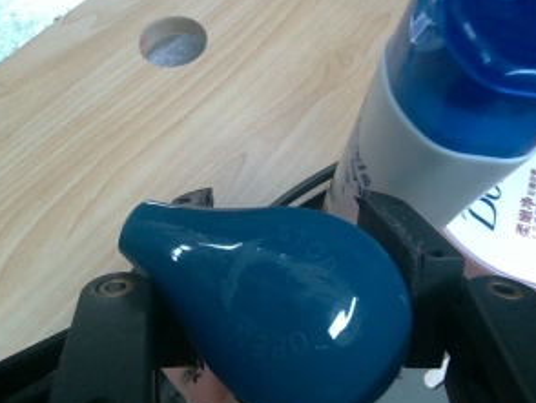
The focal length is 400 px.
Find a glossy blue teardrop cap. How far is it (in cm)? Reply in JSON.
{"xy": [279, 287], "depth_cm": 7.2}
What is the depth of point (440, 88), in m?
0.073
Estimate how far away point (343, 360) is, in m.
0.068
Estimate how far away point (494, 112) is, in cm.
6.9
